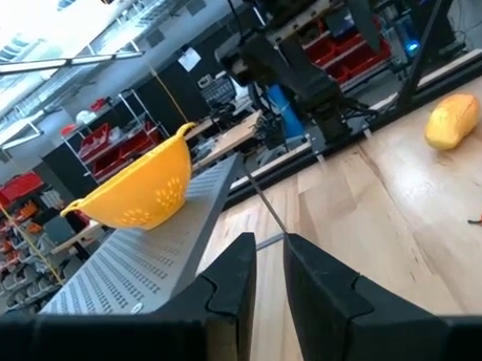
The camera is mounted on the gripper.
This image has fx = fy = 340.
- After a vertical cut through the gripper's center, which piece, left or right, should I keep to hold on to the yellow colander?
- Left.
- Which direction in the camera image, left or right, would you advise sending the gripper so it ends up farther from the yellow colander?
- Right.
